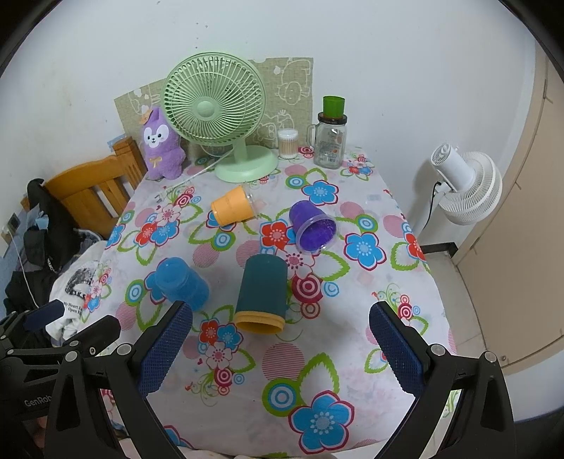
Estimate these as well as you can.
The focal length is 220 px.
If the image centre were the origin and the x-axis pointed left, would the blue cup at [183, 283]'s x value be positive or negative? Format: JSON
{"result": "positive"}
Of the orange cup at [233, 206] and the blue cup at [183, 283], is the orange cup at [233, 206] the one that isn't nearer the camera? Format: JSON
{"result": "yes"}
First claim: the blue cup at [183, 283] is nearer the camera than the orange cup at [233, 206]. Second claim: the orange cup at [233, 206] is nearer the camera than the blue cup at [183, 283]. Which is true, the second claim or the first claim? Format: JSON
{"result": "the first claim"}
